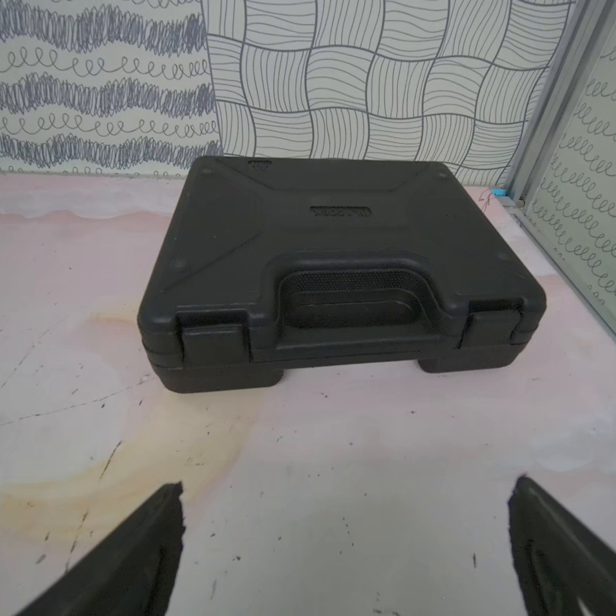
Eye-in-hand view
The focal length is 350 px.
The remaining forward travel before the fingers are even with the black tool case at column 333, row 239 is 15.4cm.
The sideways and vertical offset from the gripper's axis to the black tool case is 0.8cm left and 2.2cm up.
